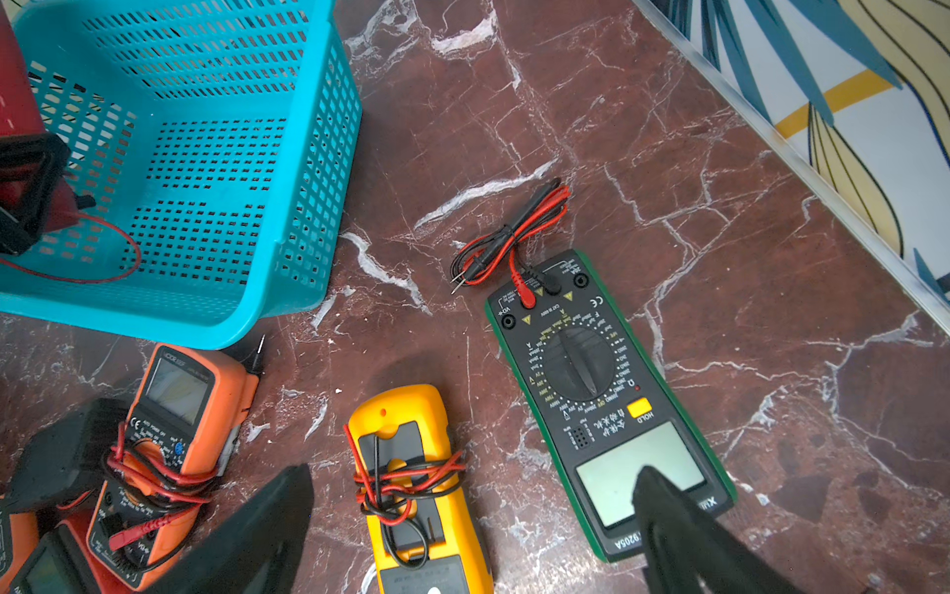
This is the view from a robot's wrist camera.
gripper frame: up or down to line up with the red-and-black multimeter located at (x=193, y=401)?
down
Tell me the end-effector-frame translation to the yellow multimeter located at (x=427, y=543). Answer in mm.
26 to the left; 134 down; 58 forward
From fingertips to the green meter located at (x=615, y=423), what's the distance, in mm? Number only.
145
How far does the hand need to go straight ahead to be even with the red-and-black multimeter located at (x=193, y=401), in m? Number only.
0.136
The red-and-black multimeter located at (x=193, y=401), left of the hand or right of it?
left
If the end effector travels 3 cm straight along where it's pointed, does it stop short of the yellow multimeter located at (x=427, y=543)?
Yes.
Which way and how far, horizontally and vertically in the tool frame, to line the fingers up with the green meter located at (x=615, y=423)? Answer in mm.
90 to the right; 71 down
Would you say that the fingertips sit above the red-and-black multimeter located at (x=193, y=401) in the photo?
No.
